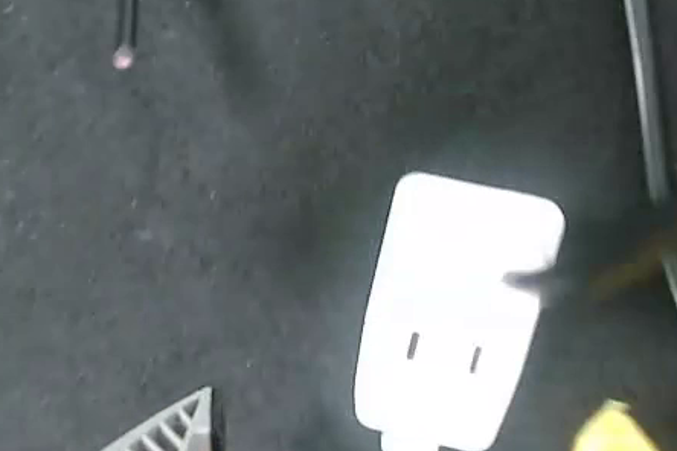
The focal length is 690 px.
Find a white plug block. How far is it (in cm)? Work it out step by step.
Pixel: (449, 331)
Edges: (368, 305), (530, 344)
Size in the image = √((530 − 368)² + (344 − 305)²) = 167 px
Actual size ≈ 3.0 cm
Depth = focal length × actual size ÷ size in the image = 690 × 3.0 ÷ 167 = 12.4 cm
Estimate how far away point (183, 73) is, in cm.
15.0
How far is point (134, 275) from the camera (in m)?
0.158
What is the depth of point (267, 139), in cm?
14.9
